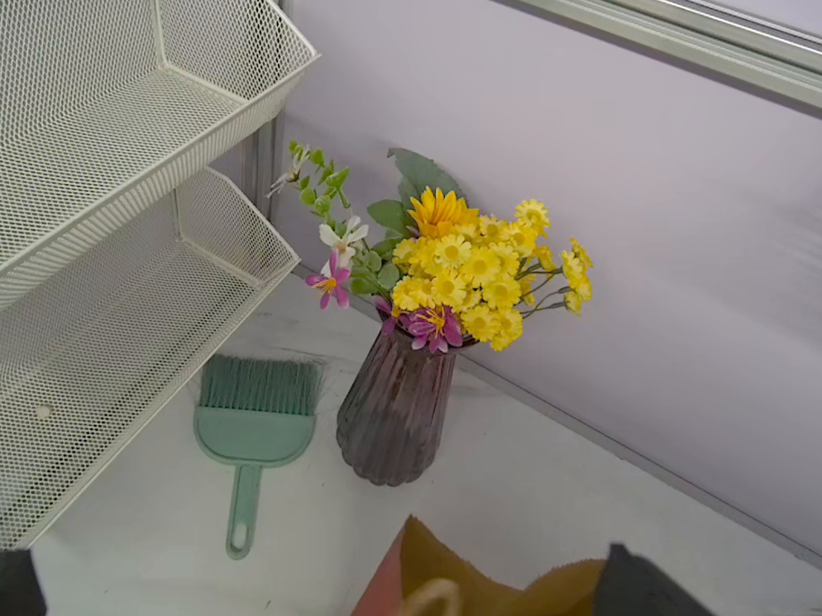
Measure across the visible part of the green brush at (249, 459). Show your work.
Real size ≈ 18.9 cm
Opposite edges: (236, 558), (263, 359)
Size in pixels = √((263 - 236)² + (558 - 359)²) = 201 px
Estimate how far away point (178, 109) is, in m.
0.391
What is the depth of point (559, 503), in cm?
55.5
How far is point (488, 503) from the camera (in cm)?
54.6
